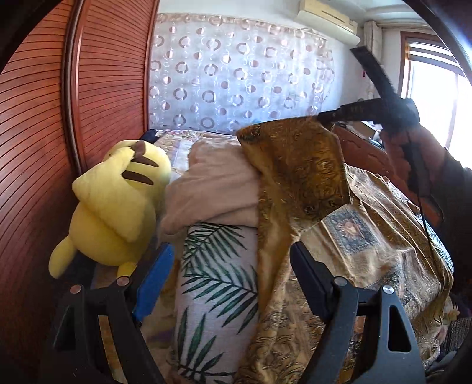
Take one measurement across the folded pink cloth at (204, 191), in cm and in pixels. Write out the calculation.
True size ≈ 14.6 cm
Endpoints: (165, 191), (258, 191)
Size in the image = 258 - 165 = 93 px
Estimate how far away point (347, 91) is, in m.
1.74
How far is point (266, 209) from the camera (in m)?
0.25
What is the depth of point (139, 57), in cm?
69.6
